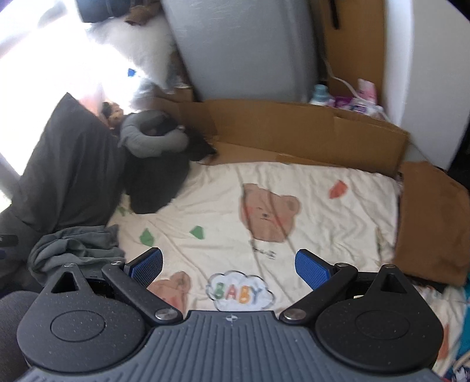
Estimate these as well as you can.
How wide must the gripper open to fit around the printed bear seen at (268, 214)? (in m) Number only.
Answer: 0.180
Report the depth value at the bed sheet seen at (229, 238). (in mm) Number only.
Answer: 653
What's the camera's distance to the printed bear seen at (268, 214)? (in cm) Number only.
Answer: 66.8
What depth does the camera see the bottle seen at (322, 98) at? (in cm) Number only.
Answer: 65.3
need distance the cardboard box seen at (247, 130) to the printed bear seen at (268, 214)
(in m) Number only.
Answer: 0.370
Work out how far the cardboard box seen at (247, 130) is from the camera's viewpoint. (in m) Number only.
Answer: 0.849
